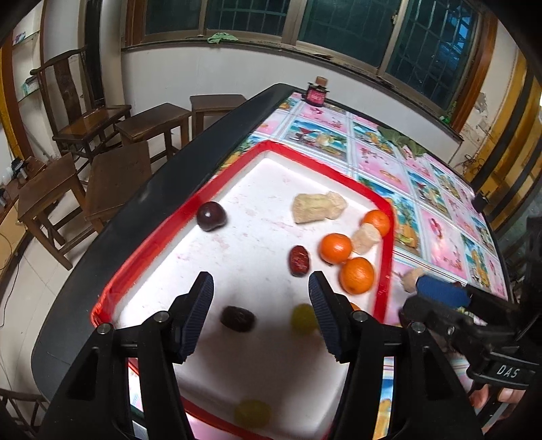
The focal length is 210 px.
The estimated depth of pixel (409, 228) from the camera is 0.27 meters.
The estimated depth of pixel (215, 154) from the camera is 0.29 meters.
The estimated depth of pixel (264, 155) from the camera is 0.29 meters.
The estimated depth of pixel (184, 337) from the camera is 0.07 meters.
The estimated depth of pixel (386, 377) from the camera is 0.13 meters.
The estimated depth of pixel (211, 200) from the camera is 0.22 meters.
